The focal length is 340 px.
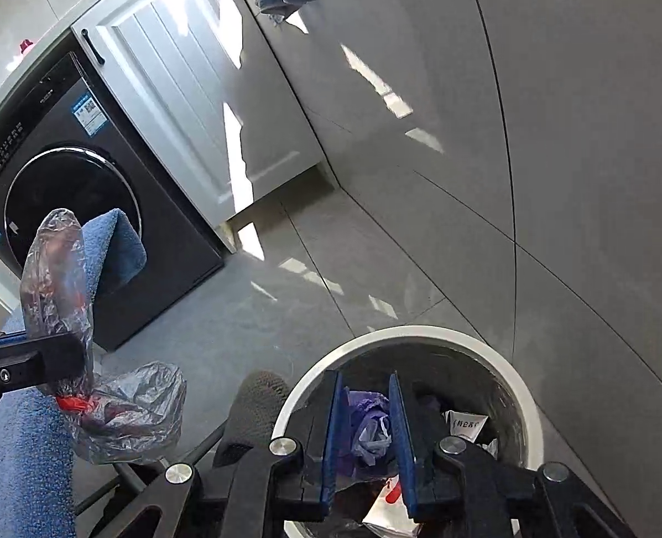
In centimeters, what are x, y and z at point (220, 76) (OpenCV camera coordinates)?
(-29.4, -50.0, 75.2)

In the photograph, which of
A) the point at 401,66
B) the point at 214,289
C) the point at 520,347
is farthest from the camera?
the point at 214,289

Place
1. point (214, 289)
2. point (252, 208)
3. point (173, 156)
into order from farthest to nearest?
point (252, 208), point (214, 289), point (173, 156)

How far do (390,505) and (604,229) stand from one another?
1.090ft

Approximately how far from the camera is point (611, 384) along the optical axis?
8.78 inches

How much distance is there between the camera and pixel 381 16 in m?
0.25

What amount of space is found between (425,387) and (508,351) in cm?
18.2

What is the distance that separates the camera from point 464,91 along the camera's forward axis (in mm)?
228

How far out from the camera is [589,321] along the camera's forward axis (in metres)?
0.23

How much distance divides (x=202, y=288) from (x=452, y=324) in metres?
0.77

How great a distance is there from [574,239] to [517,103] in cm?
10.6

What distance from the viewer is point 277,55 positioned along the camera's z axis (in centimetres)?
74.3

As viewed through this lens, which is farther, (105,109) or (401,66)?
(105,109)

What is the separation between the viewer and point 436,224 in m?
0.49

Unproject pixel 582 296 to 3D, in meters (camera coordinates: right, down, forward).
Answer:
(0.205, 0.019, 0.224)

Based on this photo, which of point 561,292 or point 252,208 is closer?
point 561,292

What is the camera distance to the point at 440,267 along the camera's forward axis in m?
0.58

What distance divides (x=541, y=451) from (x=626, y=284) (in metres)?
0.14

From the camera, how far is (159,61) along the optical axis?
0.66 metres

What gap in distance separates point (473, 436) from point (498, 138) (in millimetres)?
305

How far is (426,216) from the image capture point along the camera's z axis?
1.640 ft

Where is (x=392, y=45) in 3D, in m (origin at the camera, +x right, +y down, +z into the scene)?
(0.053, -0.218, 0.274)
